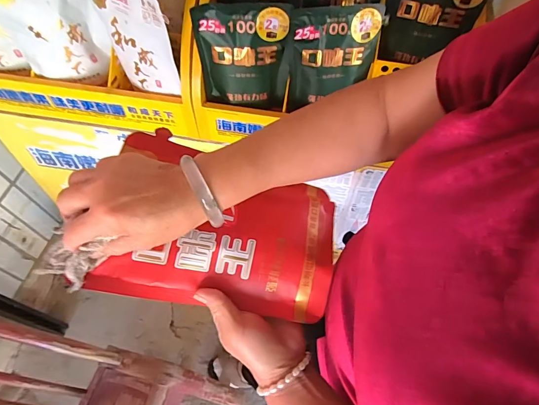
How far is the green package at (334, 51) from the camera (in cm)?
59.1
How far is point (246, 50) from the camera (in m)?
0.57
